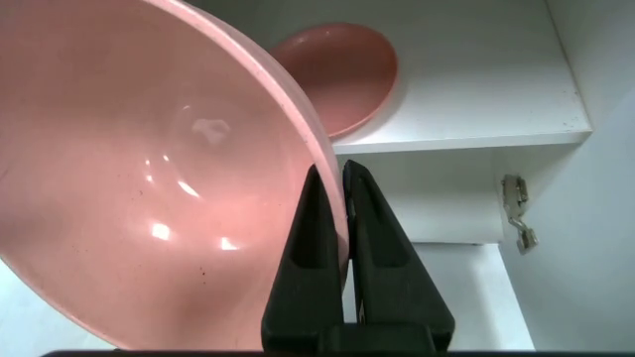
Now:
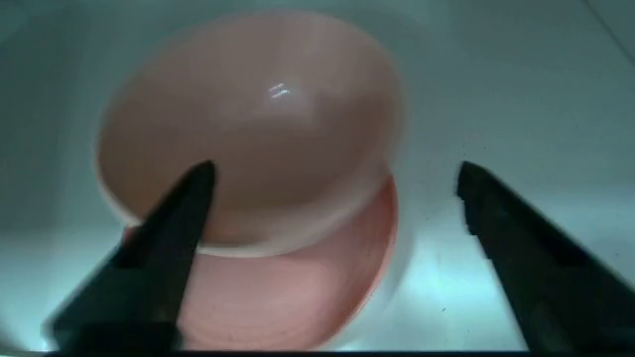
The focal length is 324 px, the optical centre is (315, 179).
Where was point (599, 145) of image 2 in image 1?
[505, 44]
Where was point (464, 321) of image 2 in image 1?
[425, 120]
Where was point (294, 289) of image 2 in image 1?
[345, 108]
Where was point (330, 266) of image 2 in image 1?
[363, 97]
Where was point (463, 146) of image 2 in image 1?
[436, 46]
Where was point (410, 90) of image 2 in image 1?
[410, 17]
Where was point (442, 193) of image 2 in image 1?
[421, 69]
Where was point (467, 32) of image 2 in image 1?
out of view
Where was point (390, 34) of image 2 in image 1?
out of view
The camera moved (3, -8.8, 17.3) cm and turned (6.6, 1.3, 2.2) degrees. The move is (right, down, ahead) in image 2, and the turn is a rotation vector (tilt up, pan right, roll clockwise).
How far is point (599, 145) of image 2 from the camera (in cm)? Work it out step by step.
Match in image 1: (505, 44)
Lens distortion: small
Without the rotation = (505, 44) rotated by (-6.6, -1.3, -2.2) degrees = (484, 81)
Shift in x = 484 - 599 = -115 px
Pixels from centre = 484 - 315 = 169 px
Depth = (focal length · move right - pixels from centre · move ahead) / shift = (324 · 3 - 169 · 17.3) / (-115) = (972 - 2923.7) / (-115) = -1951.7 / (-115) = 17.0 cm
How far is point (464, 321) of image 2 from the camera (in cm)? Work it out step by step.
Match in image 1: (425, 120)
Lens distortion: small
Without the rotation = (425, 120) rotated by (-6.6, -1.3, -2.2) degrees = (414, 154)
Shift in y = 154 - 321 = -167 px
Pixels from centre = 154 - 179 = -25 px
Depth = (focal length · move down - pixels from centre · move ahead) / shift = (324 · (-8.8) - (-25) · 17.3) / (-167) = (-2851.2 - (-432.5)) / (-167) = -2418.7 / (-167) = 14.5 cm
